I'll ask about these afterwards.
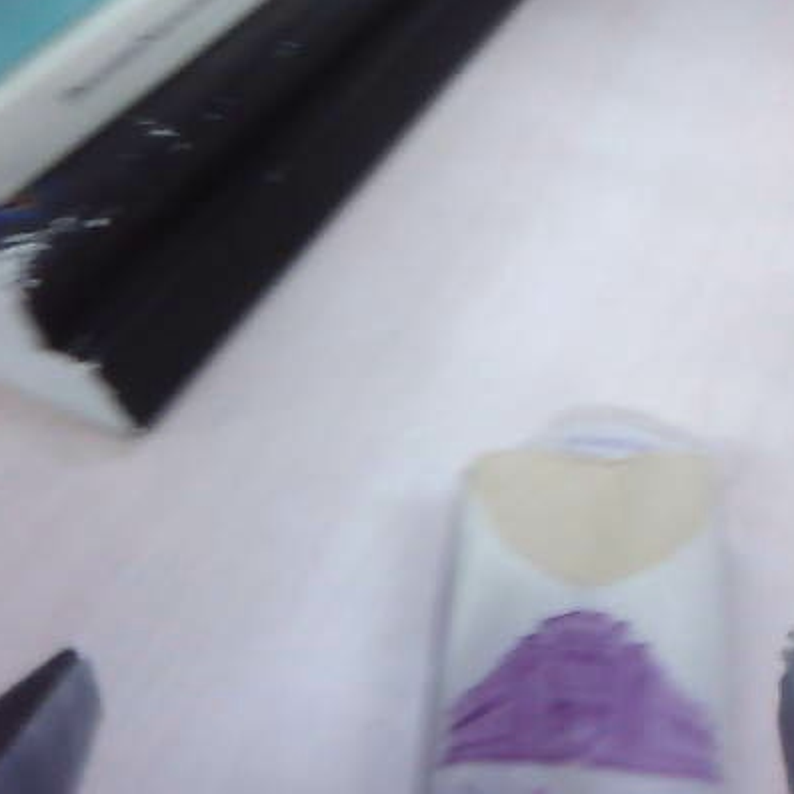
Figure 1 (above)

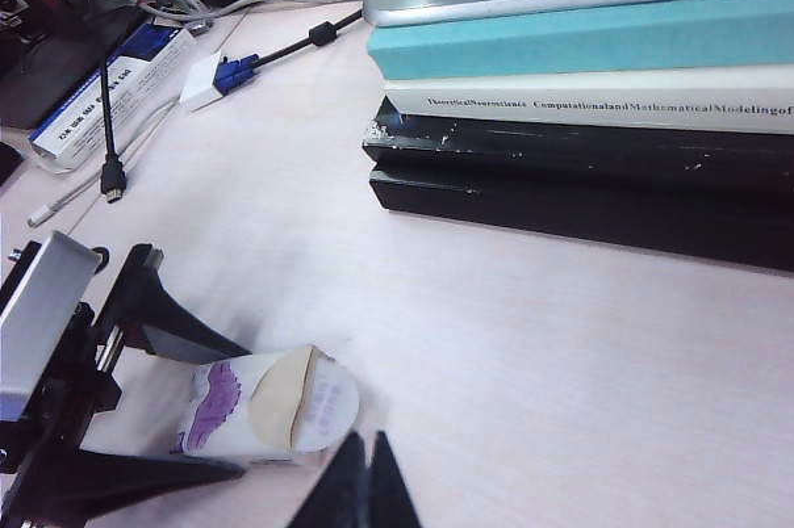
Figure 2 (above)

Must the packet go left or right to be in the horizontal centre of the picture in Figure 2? right
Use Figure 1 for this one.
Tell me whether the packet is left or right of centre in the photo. right
